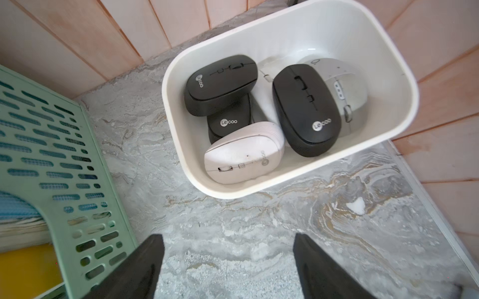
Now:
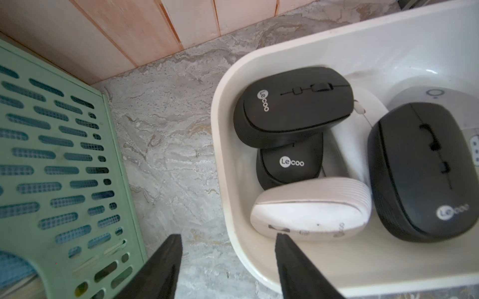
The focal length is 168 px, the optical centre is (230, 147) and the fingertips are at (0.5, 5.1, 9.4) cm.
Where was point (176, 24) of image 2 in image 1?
[134, 43]
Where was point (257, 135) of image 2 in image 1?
[199, 105]
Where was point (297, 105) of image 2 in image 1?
[221, 79]
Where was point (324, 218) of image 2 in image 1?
[249, 150]
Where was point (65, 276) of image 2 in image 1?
[62, 223]
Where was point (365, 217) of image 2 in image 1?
[277, 144]
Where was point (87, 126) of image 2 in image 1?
[70, 127]
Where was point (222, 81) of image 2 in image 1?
[166, 72]
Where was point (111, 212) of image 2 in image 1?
[95, 190]
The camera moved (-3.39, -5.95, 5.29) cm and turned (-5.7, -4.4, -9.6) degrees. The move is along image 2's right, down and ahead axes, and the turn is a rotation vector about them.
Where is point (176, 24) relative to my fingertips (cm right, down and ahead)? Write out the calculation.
Same point in image 1: (134, 43)
Lens distortion: small, but non-square pixels can throw off triangulation
Depth ~ 18.4 cm
Right of the camera ~ -5.9 cm
Down from the camera ~ -12.7 cm
Offset = (right, down, depth) - fingertips = (-5.9, -12.7, 18.4) - (0.5, 5.1, 9.4) = (-6.4, -17.8, 9.0) cm
Between the fingers? no
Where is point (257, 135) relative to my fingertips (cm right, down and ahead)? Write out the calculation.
Same point in image 1: (199, 105)
Lens distortion: small, but non-square pixels can throw off triangulation
Depth ~ 13.6 cm
Right of the camera = (x - centre x) * depth / focal length = (257 - 230) * 13.6 / 168 = 2.2 cm
Down from the camera = (y - centre y) * depth / focal length = (135 - 147) * 13.6 / 168 = -1.0 cm
Offset = (right, down, depth) - fingertips = (2.2, -1.0, 13.6) - (0.5, 5.1, 9.4) = (1.7, -6.1, 4.2) cm
Between the fingers? no
